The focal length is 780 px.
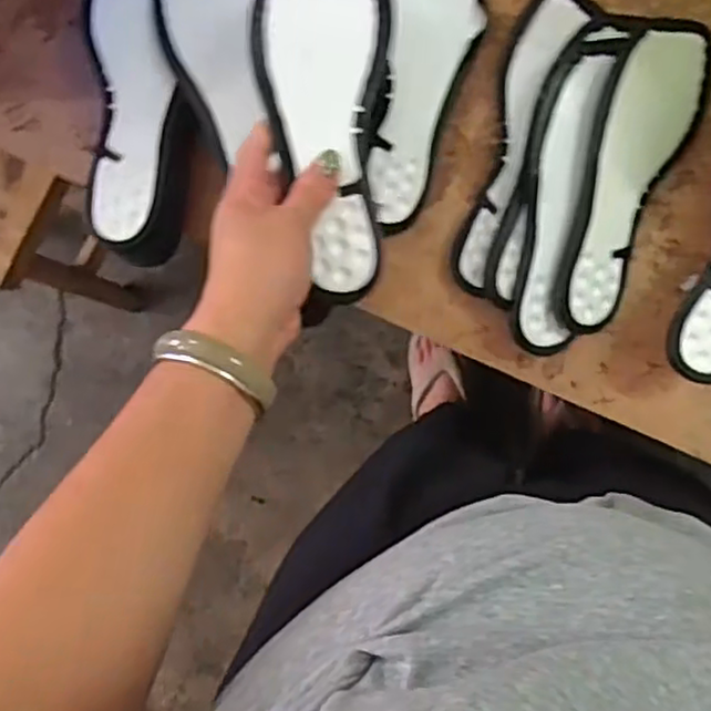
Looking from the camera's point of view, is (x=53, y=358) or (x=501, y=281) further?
(x=53, y=358)

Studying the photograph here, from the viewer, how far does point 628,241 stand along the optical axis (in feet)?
1.839

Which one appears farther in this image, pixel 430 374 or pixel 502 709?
pixel 430 374

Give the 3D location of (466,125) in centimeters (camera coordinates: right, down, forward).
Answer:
(8.6, -17.7, 59.5)

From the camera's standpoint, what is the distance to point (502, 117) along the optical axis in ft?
1.919

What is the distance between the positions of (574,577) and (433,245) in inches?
13.82

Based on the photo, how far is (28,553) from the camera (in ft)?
1.127

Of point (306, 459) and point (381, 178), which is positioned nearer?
point (381, 178)

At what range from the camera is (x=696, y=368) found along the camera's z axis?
0.529 meters

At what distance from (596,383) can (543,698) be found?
0.418 m

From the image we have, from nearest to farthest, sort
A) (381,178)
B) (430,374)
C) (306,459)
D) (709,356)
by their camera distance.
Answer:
(709,356) < (381,178) < (430,374) < (306,459)

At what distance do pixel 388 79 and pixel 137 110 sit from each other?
18.8 centimetres

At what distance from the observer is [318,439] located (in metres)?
1.380

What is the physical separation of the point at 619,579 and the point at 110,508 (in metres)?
0.220

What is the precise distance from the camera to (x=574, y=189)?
21.55 inches

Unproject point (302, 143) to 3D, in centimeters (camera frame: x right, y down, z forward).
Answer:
(-3.2, -12.9, 47.6)

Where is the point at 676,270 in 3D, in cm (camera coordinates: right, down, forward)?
(24.4, -6.5, 57.8)

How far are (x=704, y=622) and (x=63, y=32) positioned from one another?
616 mm

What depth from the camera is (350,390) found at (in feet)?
4.463

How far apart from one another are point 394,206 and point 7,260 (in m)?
0.579

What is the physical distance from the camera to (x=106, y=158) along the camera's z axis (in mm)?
591

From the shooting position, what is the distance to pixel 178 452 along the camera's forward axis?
37.5 cm

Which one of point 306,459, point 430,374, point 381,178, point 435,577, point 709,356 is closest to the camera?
point 435,577
